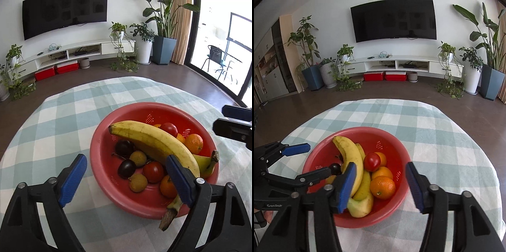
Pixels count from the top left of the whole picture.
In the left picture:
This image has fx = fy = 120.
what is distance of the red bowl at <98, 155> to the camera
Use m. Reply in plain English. The z-distance from the camera to the red bowl at <98, 155> is 0.145m.
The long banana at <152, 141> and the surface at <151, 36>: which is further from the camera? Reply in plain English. In this photo, of the long banana at <152, 141> and the surface at <151, 36>, the more distant one is the surface at <151, 36>.
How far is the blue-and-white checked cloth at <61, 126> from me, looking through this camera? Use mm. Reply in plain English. In this image, the depth of the blue-and-white checked cloth at <61, 126> is roughly 245mm.
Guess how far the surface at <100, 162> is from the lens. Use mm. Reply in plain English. From the viewpoint of this photo, the surface at <100, 162> is 139mm away.
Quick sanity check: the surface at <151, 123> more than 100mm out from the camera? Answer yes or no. Yes.
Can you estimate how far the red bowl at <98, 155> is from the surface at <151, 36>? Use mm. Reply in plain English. Measured point to point, the surface at <151, 36> and the red bowl at <98, 155> are 2035mm apart.
